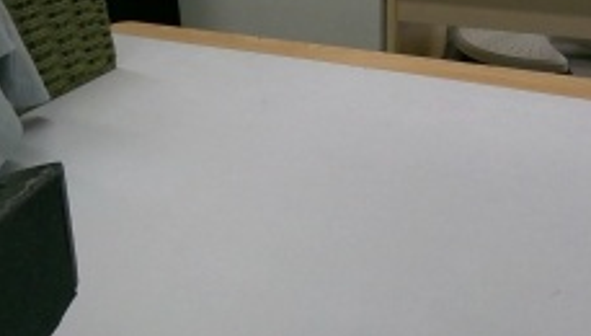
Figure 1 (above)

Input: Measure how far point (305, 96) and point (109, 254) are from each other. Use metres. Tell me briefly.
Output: About 0.22m apart.
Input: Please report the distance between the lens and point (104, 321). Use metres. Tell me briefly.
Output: Approximately 0.26m.
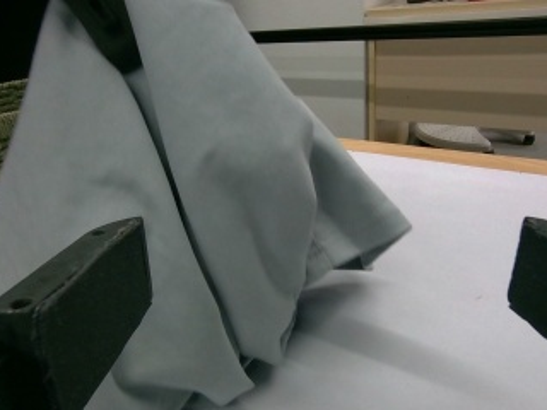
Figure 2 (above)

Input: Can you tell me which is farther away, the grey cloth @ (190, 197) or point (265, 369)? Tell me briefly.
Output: Point (265, 369) is the more distant one.
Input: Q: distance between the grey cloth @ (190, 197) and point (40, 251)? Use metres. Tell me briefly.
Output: Close to 0.07m.
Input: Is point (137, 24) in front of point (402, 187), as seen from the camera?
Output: yes
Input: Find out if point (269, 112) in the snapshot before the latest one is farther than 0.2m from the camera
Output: yes
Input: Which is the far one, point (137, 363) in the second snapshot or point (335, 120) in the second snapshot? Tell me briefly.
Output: It would be point (335, 120) in the second snapshot.
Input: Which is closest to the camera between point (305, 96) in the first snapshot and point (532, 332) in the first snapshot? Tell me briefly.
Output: Point (532, 332) in the first snapshot is nearer.
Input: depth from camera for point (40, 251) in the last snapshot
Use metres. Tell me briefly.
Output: Approximately 0.17m.
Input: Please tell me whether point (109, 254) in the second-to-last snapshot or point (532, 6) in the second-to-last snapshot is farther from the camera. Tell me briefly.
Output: Point (532, 6) in the second-to-last snapshot, it's more distant.
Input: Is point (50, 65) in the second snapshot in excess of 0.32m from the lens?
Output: no
